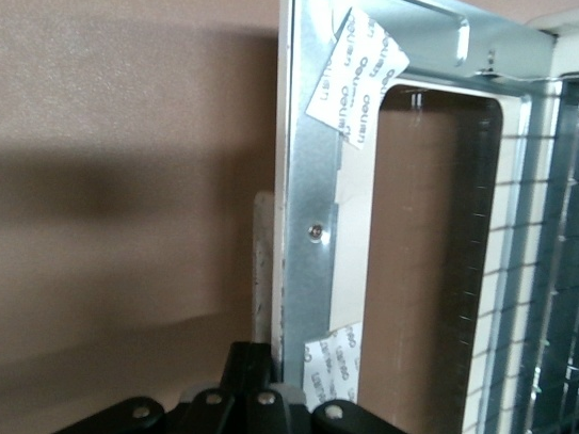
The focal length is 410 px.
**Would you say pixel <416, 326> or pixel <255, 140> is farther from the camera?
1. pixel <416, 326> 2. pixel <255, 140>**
1.

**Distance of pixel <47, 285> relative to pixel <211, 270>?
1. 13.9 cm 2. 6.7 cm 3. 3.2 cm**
2.

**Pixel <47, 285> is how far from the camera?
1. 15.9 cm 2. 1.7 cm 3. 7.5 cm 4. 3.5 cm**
1.

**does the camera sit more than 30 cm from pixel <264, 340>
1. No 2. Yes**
1.

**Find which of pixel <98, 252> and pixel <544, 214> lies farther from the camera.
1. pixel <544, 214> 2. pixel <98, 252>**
1.

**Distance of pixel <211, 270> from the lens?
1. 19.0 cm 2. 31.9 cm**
1.

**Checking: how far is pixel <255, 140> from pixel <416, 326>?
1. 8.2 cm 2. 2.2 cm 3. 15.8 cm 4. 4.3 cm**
3.

